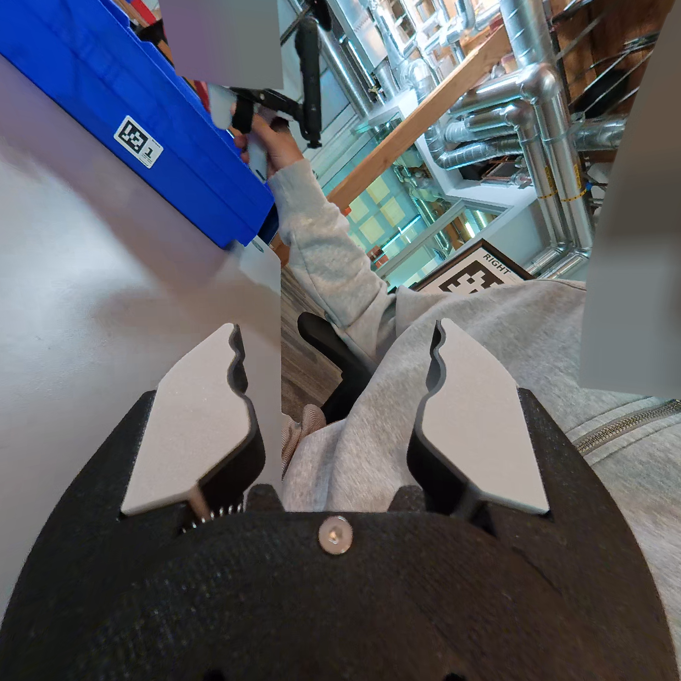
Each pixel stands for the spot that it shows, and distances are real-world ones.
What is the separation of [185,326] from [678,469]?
1.130 feet

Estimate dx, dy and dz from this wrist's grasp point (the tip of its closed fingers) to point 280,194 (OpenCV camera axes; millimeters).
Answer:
(-86, -202, 270)

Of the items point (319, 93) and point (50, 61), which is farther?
point (319, 93)

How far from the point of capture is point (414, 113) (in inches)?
97.54

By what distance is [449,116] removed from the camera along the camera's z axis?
11.711 feet

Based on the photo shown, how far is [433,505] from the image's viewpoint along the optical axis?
0.242 feet

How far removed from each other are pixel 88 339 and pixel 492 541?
19.2 centimetres

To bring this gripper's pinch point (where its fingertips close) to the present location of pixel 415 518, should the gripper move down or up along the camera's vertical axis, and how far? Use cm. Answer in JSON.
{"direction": "down", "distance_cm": 4.2}

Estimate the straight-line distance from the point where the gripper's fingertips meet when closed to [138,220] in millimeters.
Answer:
250

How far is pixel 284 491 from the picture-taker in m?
0.24

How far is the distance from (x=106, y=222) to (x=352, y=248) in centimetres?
29.0

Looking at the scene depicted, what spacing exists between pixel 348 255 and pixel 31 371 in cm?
36.7

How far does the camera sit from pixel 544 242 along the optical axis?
3.03 m

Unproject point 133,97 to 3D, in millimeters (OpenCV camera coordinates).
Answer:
(-212, -250, 293)

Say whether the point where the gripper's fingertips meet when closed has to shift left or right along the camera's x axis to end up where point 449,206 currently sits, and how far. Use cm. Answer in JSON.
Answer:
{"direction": "right", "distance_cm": 180.7}

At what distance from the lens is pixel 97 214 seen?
0.23m

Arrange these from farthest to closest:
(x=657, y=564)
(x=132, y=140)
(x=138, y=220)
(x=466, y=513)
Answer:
(x=132, y=140)
(x=138, y=220)
(x=657, y=564)
(x=466, y=513)

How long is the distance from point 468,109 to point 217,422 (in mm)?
3498

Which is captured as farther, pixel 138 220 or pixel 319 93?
pixel 319 93

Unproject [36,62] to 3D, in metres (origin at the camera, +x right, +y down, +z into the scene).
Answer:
(-0.291, -0.266, 0.273)

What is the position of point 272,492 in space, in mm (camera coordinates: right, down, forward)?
(-14, 32, 60)

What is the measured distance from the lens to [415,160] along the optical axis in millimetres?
4860

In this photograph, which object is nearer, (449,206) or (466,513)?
(466,513)

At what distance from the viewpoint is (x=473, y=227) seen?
4.32m

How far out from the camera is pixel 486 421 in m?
0.08

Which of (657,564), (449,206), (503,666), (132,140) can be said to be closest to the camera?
(503,666)

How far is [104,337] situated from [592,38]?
3.97 meters
